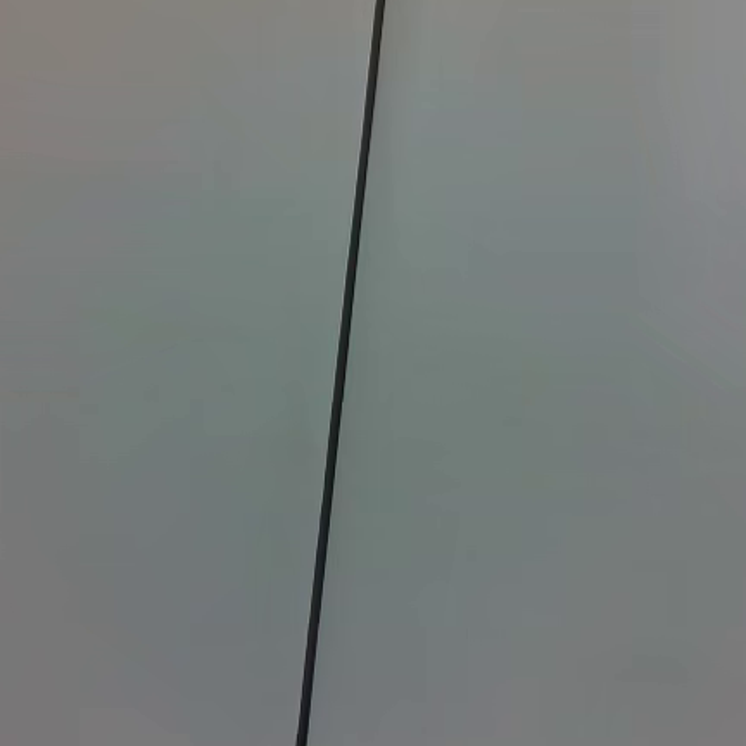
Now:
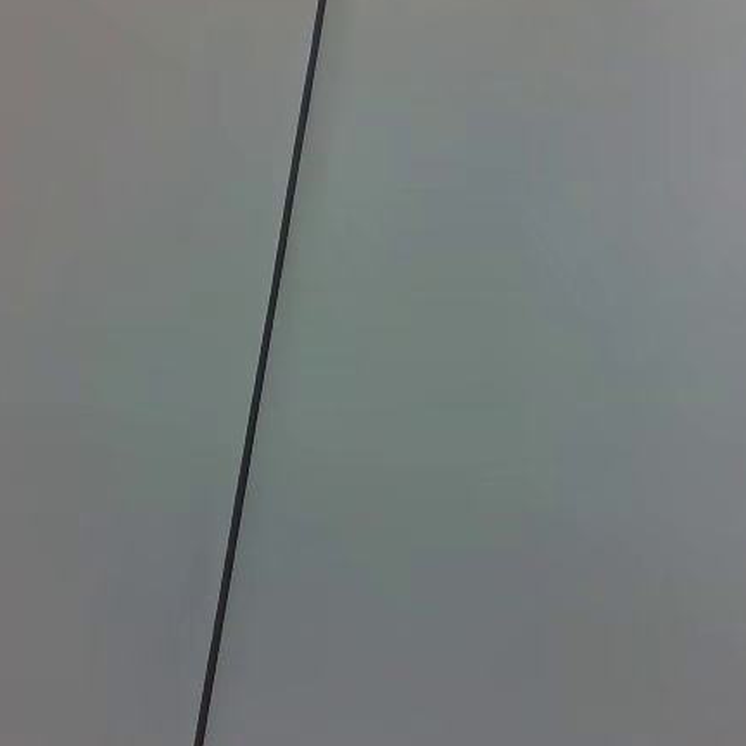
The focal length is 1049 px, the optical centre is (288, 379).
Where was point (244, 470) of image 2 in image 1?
[344, 336]
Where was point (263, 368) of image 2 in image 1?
[359, 217]
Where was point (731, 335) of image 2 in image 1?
out of view
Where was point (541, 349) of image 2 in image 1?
[694, 172]
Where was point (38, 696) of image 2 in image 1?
[126, 601]
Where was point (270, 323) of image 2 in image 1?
[364, 163]
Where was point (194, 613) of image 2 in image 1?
[296, 502]
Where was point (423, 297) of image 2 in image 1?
[548, 119]
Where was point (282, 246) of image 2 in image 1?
[373, 69]
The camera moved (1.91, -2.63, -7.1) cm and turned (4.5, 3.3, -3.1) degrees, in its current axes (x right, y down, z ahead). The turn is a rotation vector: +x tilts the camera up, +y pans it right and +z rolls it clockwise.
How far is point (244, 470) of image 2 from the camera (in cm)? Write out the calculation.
Same point in image 1: (344, 336)
Lens distortion: small
Corrected for the turn = (344, 336) rotated by (-4.5, -3.3, 3.1) degrees = (284, 420)
Parallax in y = 420 - 470 = -50 px
Pixels from centre = 420 - 379 = 41 px
Depth = (focal length · move down - pixels from centre · move ahead) / parallax = (1049 · (-2.63) - 41 · (-7.1)) / (-50) = (-2758.87 - (-291.1)) / (-50) = -2467.77 / (-50) = 49.4 cm
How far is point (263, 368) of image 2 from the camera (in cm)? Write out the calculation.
Same point in image 1: (359, 217)
Lens distortion: small
Corrected for the turn = (359, 217) rotated by (-4.5, -3.3, 3.1) degrees = (304, 303)
Parallax in y = 303 - 368 = -65 px
Pixels from centre = 303 - 379 = -76 px
Depth = (focal length · move down - pixels from centre · move ahead) / parallax = (1049 · (-2.63) - (-76) · (-7.1)) / (-65) = (-2758.87 - 539.6) / (-65) = -3298.47 / (-65) = 50.7 cm
